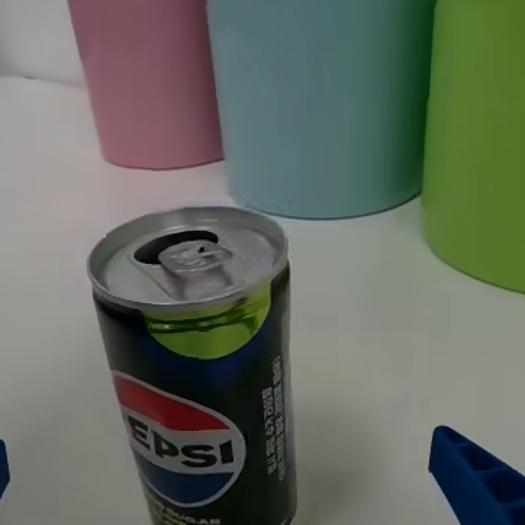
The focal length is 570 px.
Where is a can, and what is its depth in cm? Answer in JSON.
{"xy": [196, 331], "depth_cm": 13.1}
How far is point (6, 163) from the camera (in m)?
0.545
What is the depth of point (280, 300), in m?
0.143
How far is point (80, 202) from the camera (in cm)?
44.4
